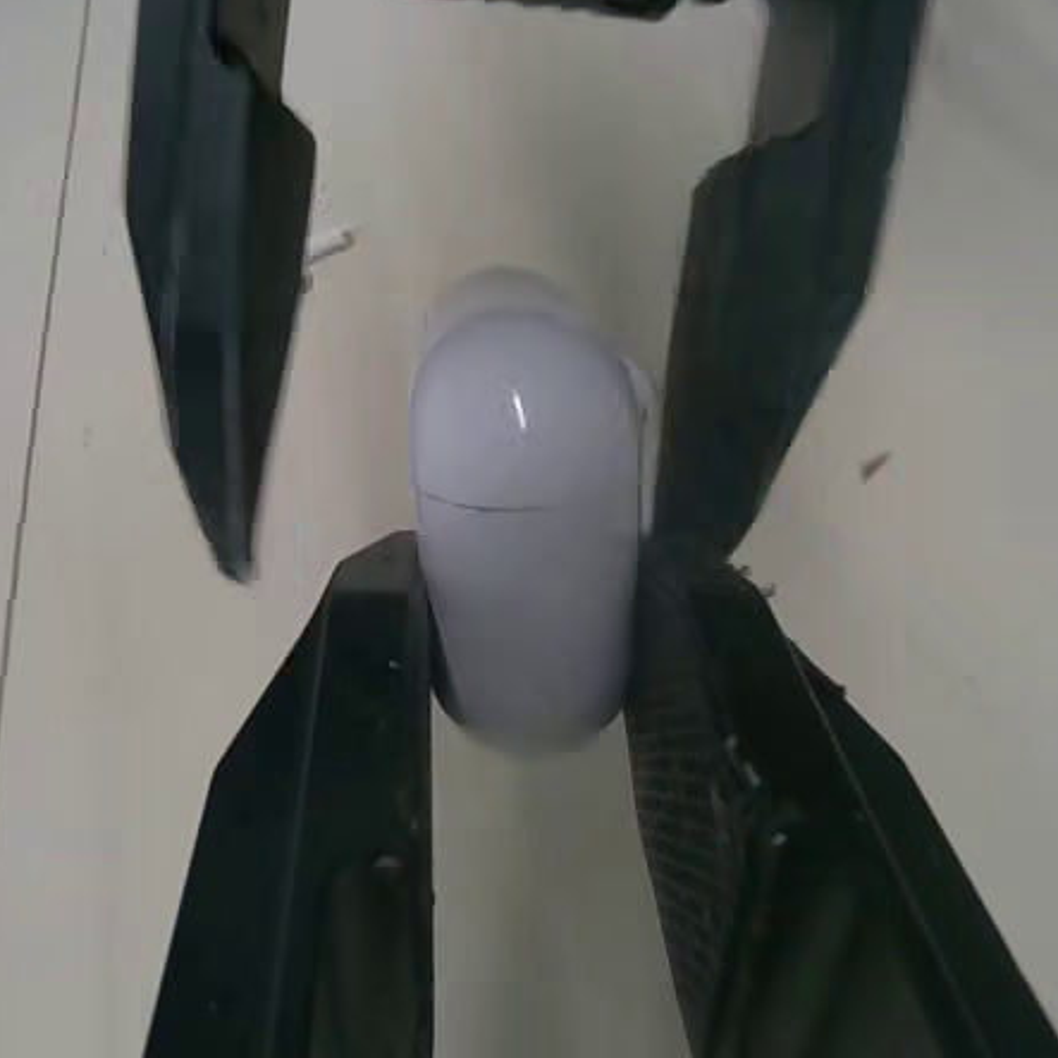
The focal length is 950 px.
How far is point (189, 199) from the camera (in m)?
0.09
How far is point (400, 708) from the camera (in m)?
0.07
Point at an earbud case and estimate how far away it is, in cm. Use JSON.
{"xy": [526, 507], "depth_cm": 7.7}
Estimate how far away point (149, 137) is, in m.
0.09
